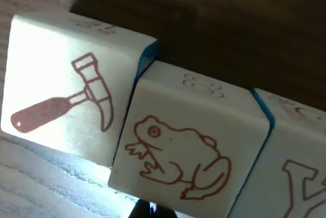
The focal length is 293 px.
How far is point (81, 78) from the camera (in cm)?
6.5
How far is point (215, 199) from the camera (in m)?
0.067
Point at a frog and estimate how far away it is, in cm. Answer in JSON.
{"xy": [181, 149], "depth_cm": 6.5}
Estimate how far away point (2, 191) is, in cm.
11.6
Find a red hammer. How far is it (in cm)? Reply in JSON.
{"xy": [47, 113], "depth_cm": 6.9}
